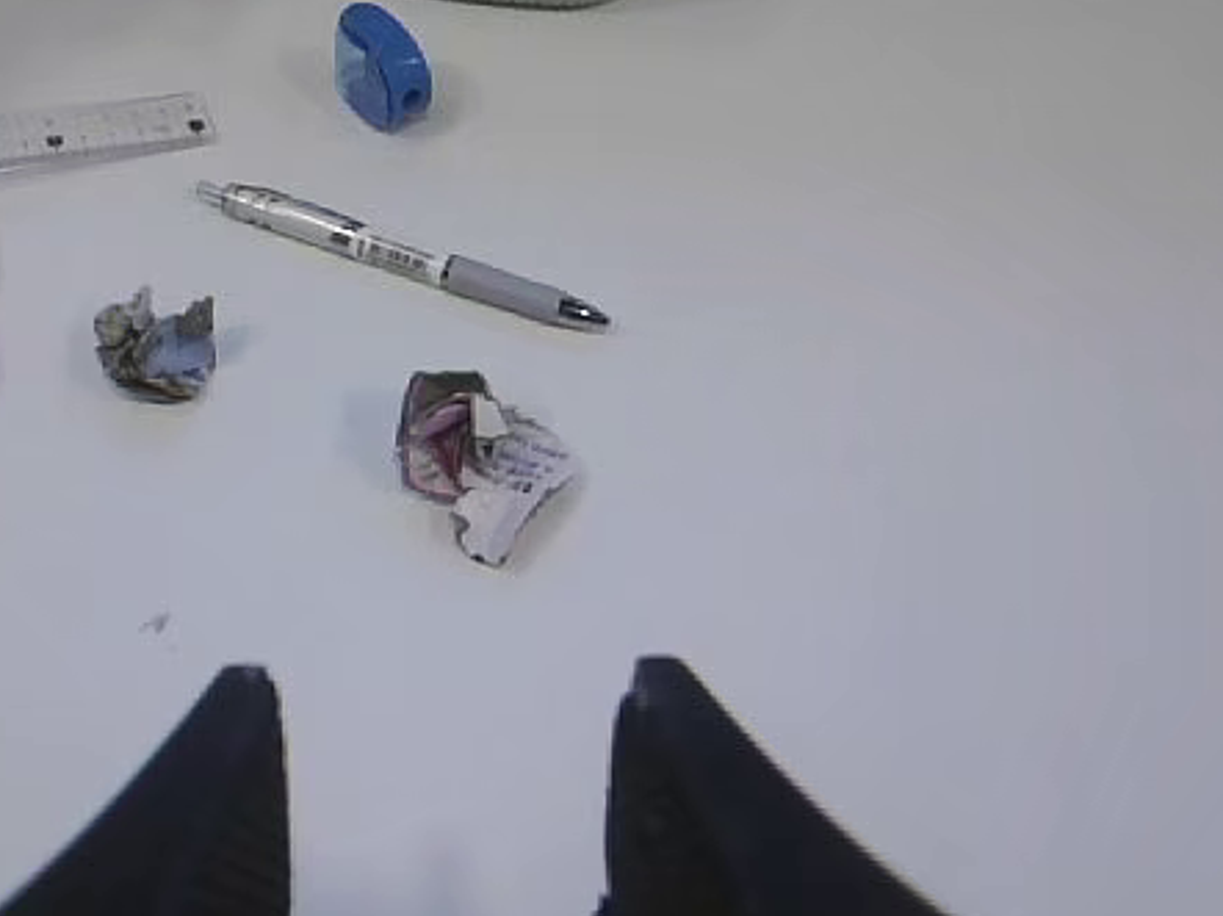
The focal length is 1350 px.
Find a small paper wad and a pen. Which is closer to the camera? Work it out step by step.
Small paper wad: pixel (477, 455), depth ≈ 38.9 cm
Pen: pixel (261, 206), depth ≈ 46.0 cm
Depths: 38.9 < 46.0
Answer: small paper wad
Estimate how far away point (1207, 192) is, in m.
0.48
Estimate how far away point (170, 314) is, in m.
0.44
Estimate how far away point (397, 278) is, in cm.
45.0
